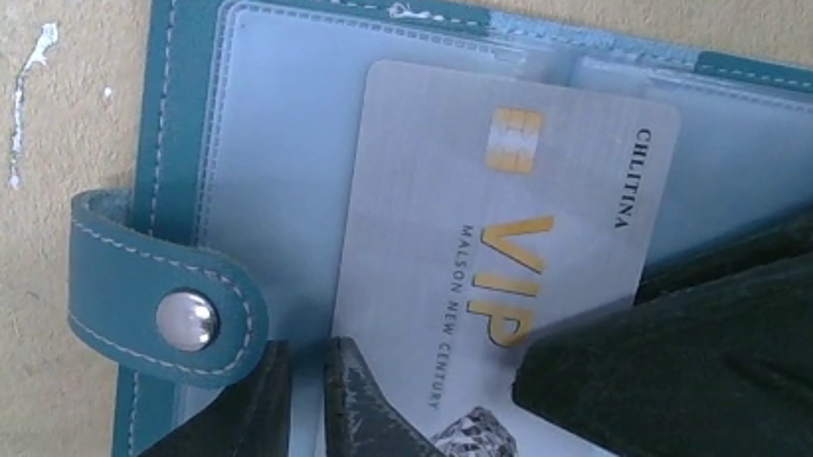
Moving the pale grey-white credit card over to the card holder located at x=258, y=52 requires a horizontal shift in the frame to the left.
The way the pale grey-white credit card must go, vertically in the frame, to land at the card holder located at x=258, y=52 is up.
